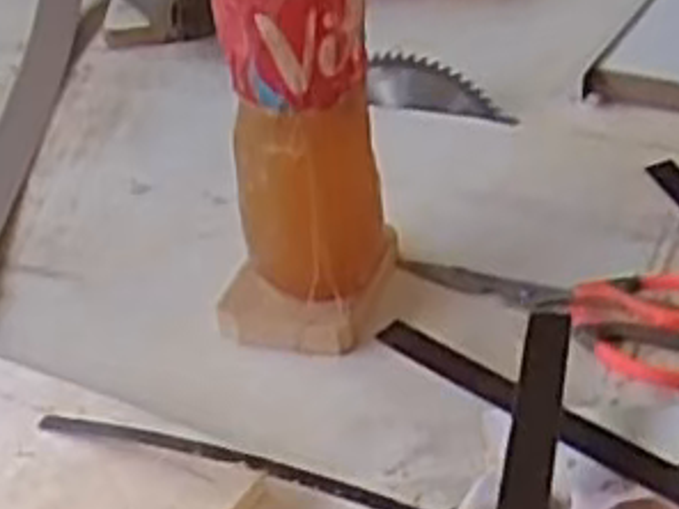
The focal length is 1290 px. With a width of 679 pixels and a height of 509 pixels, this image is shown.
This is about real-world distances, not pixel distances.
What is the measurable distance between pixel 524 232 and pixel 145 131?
0.983ft

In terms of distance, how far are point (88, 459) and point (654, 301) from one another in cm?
32.6

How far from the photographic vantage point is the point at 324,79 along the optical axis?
663 millimetres

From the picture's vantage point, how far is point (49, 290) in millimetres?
799

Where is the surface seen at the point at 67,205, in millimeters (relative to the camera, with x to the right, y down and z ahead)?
(-183, -33, 860)

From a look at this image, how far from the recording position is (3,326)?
0.749 metres

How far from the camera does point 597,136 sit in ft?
3.003

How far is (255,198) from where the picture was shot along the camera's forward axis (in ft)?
2.296

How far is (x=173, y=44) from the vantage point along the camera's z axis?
101.5 cm

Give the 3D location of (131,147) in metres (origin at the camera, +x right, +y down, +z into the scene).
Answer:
(-0.151, -0.078, 0.935)

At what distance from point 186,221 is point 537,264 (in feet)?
0.766

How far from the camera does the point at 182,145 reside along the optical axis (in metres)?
0.913

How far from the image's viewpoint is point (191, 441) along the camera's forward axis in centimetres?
62.8

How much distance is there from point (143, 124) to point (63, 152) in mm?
66

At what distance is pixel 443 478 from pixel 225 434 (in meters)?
0.111

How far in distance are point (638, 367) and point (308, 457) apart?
18.6 centimetres

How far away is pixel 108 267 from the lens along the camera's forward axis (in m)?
0.828

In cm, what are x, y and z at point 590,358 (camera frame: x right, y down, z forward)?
(13.3, 5.5, 70.1)
